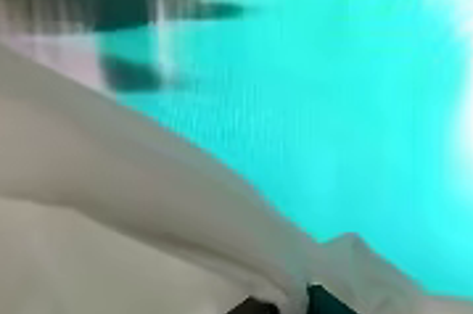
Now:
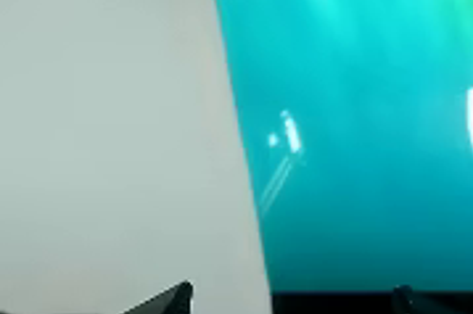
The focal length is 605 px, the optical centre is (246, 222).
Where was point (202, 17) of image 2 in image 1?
out of view
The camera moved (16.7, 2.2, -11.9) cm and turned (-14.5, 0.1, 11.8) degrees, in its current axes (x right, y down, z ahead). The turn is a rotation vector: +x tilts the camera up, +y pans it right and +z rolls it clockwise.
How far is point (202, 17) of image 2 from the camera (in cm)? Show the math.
In image 1: out of view, so can't triangulate
Depth ≈ 31.6 cm
